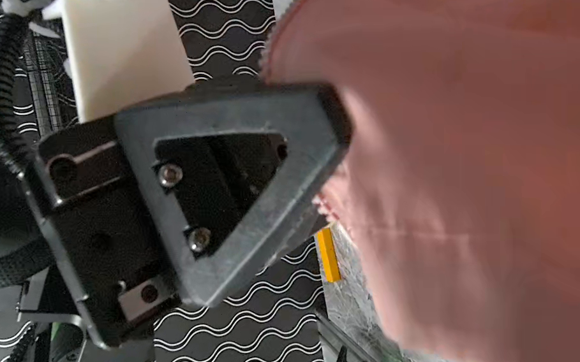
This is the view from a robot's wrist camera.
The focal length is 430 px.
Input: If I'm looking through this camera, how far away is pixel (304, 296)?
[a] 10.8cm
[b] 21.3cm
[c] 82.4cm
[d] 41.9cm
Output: [c] 82.4cm
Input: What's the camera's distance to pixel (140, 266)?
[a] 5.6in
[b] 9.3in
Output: [a] 5.6in
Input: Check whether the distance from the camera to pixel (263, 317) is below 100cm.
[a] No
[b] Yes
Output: [b] Yes
